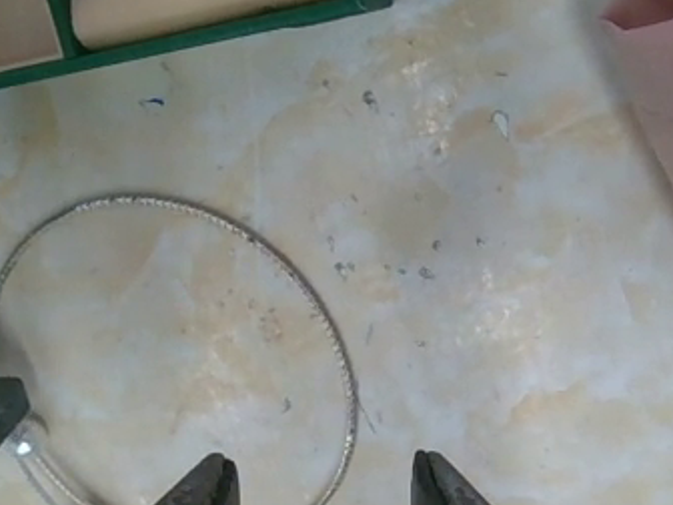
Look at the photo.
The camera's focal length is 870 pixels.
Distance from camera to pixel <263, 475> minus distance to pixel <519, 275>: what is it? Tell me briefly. Pixel <263, 475> is farther from the camera than pixel <519, 275> by 0.038 metres.
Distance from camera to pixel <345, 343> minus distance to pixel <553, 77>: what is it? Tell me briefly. Pixel <345, 343> is farther from the camera than pixel <553, 77> by 0.033 metres.
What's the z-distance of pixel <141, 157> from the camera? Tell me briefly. Pixel <141, 157> has a depth from the camera of 0.222 metres.
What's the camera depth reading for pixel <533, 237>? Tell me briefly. From the viewpoint of this photo, pixel <533, 237> is 0.200 metres away.
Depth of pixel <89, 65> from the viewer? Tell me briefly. The z-distance from the camera to pixel <89, 65> is 0.194 metres.
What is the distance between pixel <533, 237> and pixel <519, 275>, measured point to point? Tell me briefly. Taking depth into account, pixel <533, 237> and pixel <519, 275> are 0.010 metres apart.
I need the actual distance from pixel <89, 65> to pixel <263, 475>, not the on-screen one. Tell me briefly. The segment joining pixel <89, 65> and pixel <263, 475> has a length of 0.119 metres.
